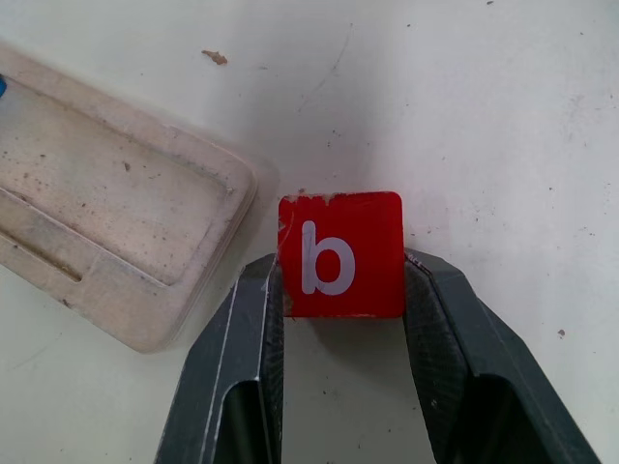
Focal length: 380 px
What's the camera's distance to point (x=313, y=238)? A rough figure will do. Approx. 10 cm
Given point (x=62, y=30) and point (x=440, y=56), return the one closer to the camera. Point (x=440, y=56)
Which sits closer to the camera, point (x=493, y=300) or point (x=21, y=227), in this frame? Point (x=493, y=300)
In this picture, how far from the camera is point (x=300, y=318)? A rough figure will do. Approx. 11 cm
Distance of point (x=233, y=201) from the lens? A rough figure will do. Approx. 11 cm
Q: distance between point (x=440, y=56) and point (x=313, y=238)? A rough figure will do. Approx. 7 cm
